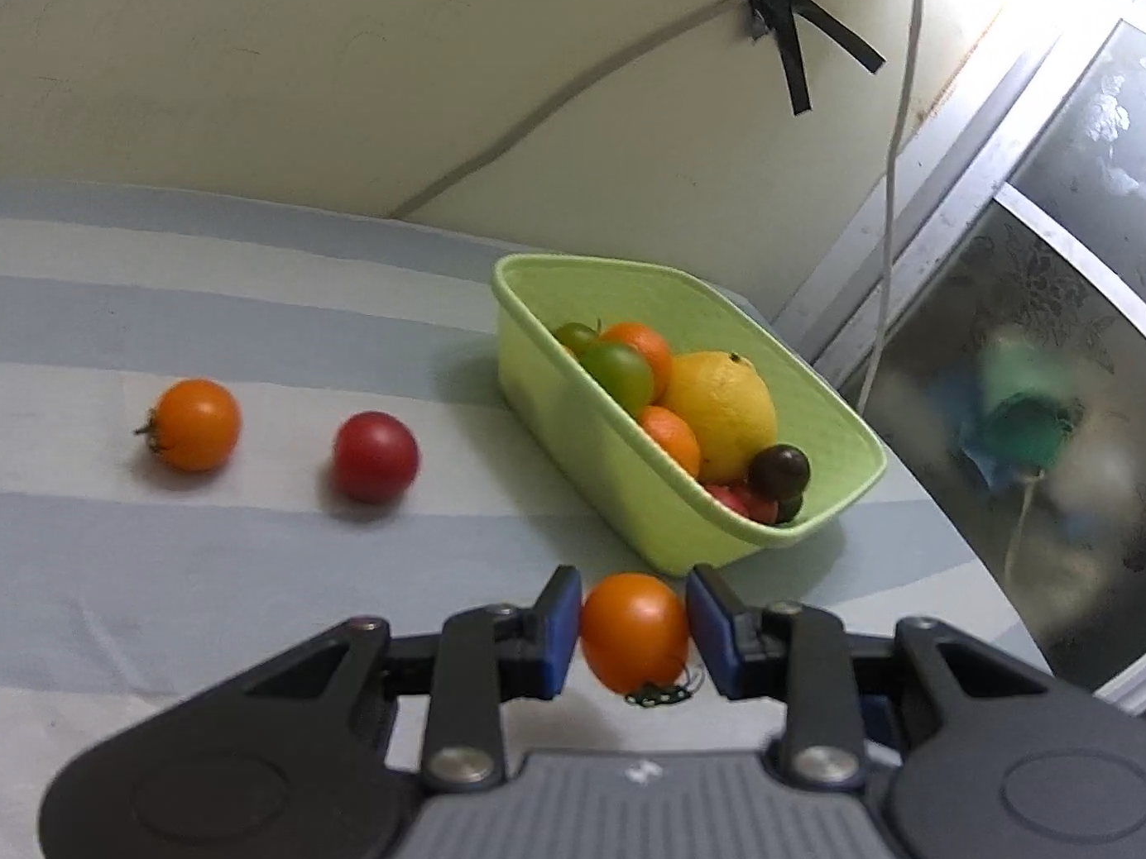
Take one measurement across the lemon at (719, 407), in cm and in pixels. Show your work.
Physical span: about 5.3 cm
Endpoints: (692, 352), (748, 463)
Span in the image = sqrt((748 - 692)^2 + (463 - 352)^2) = 124 px
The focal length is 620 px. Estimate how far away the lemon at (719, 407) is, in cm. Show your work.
Distance from the camera = focal length * physical span / span in the image = 620 * 5.3 / 124 = 26.5 cm
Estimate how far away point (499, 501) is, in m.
0.223
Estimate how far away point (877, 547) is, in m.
0.342
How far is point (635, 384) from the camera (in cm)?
22.4
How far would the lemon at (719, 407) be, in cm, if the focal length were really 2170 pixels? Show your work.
Distance from the camera = focal length * physical span / span in the image = 2170 * 5.3 / 124 = 92.8 cm
